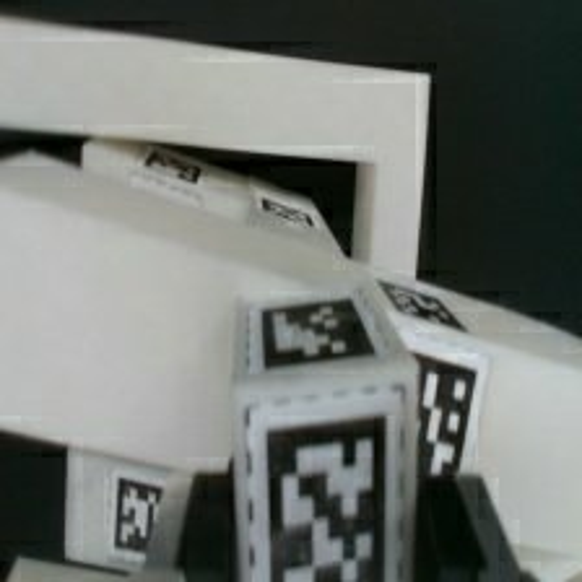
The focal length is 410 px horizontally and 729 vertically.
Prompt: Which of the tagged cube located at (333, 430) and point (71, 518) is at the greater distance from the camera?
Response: Point (71, 518).

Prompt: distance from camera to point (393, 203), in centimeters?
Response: 16.7 cm.

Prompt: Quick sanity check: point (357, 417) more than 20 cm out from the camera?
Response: No.

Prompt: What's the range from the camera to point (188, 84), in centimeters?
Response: 15.2 cm.

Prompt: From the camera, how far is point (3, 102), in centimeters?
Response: 14.7 cm.

